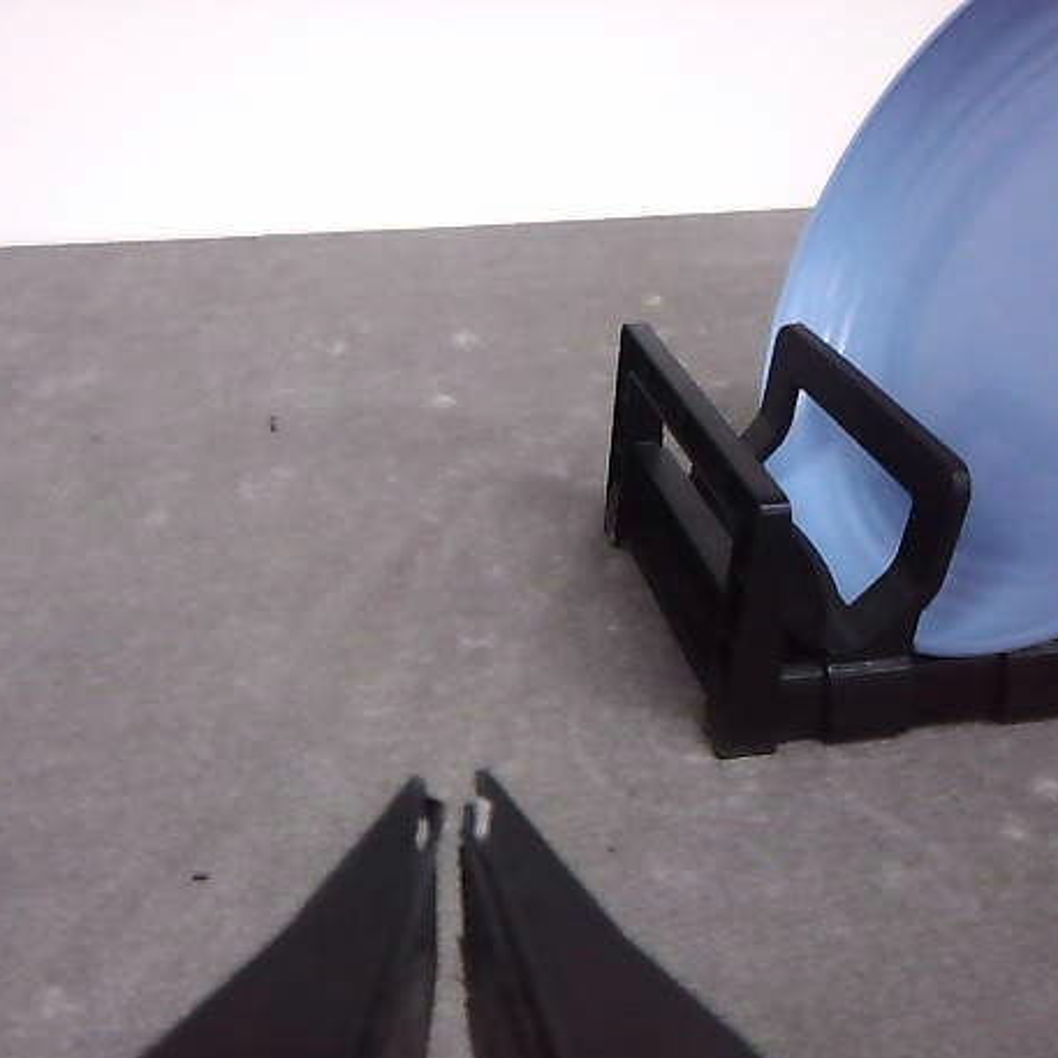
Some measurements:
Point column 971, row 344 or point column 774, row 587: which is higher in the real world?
Point column 971, row 344.
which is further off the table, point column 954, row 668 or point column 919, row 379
Point column 919, row 379.
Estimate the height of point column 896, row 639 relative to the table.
2.8 cm.
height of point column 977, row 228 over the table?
10.4 cm.
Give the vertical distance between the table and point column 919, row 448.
7.6 cm.
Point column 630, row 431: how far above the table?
4.6 cm.
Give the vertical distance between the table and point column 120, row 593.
0.0 cm.
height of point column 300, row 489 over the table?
0.0 cm.
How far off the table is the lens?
20.5 cm.
